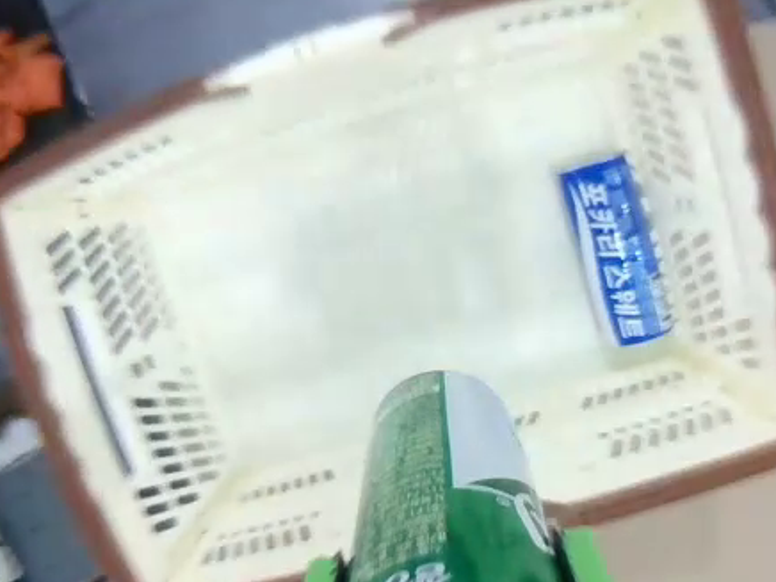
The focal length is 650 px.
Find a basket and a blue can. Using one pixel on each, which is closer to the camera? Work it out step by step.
Basket: pixel (97, 351), depth ≈ 34.9 cm
Blue can: pixel (622, 255), depth ≈ 41.7 cm
Comparison: 34.9 < 41.7
Closer to the camera: basket
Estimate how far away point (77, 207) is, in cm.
35.2
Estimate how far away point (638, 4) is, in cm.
28.4
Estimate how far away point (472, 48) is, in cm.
31.4
